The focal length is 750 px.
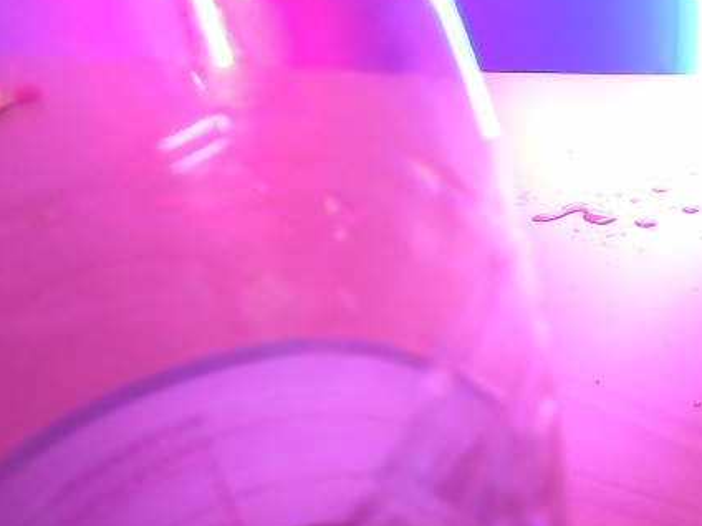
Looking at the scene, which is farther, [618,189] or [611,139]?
[611,139]

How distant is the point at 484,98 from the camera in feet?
1.889

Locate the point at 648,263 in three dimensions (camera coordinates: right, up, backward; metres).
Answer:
(0.133, 0.000, -0.327)

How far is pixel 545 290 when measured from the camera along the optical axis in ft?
1.072

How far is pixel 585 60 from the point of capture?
1.799 metres

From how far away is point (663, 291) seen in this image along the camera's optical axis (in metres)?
0.307

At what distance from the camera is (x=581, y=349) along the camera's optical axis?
0.935 feet

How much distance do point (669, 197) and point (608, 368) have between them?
0.475ft

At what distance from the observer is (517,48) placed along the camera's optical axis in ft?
6.229

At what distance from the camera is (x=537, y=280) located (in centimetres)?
33.7

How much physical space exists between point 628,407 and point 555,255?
0.114 meters

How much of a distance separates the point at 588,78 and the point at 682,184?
0.674ft

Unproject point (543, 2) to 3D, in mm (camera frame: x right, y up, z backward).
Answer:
(460, 622, -1789)

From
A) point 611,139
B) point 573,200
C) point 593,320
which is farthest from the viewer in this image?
point 611,139

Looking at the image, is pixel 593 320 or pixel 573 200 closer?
pixel 593 320

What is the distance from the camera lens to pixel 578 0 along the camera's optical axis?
68.20 inches

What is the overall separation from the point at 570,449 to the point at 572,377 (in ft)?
0.122

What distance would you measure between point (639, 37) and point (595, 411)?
164.3cm

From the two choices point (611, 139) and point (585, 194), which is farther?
point (611, 139)

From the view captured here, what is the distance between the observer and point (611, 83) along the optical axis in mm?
545

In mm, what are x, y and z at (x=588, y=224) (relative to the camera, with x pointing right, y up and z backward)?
(120, 20, -371)

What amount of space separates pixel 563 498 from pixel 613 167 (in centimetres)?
24.8

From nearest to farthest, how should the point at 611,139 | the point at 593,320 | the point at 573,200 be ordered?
the point at 593,320, the point at 573,200, the point at 611,139
